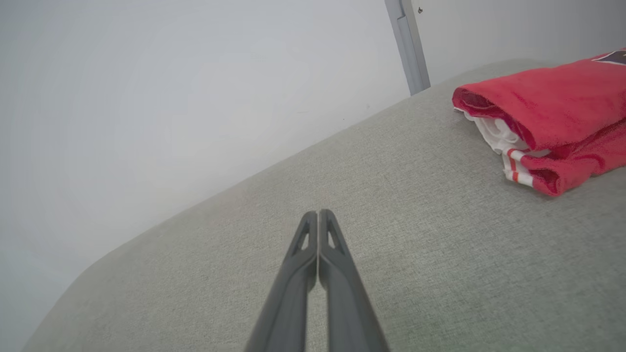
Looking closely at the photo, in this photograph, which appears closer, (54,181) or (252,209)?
(252,209)

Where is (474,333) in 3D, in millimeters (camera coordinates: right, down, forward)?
(94, 92, 137)

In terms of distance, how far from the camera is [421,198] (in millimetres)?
221

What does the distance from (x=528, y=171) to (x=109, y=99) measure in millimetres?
748

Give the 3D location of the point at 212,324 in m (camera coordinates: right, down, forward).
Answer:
(-0.096, 0.141, 0.226)

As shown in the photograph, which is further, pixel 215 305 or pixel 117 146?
pixel 117 146

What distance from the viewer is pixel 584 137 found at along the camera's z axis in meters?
0.158

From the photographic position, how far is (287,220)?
0.287m

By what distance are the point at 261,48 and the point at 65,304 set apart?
65.3 cm

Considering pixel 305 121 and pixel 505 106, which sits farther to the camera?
pixel 305 121

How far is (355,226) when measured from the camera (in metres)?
0.232

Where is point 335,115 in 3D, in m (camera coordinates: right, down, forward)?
(0.057, -0.152, 0.602)

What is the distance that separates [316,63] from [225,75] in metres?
0.206

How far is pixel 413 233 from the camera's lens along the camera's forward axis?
0.651 ft

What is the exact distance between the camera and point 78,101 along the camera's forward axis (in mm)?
530

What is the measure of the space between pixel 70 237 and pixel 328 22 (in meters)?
0.970

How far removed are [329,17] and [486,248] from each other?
0.512 metres

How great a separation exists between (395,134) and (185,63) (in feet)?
1.551

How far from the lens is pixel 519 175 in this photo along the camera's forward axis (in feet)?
0.604

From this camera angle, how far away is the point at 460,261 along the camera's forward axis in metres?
0.167

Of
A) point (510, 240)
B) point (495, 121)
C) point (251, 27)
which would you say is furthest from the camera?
point (251, 27)

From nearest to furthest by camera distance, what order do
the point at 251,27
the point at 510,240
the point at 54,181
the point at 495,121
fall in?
the point at 510,240 → the point at 495,121 → the point at 251,27 → the point at 54,181

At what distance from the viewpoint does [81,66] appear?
0.491 m
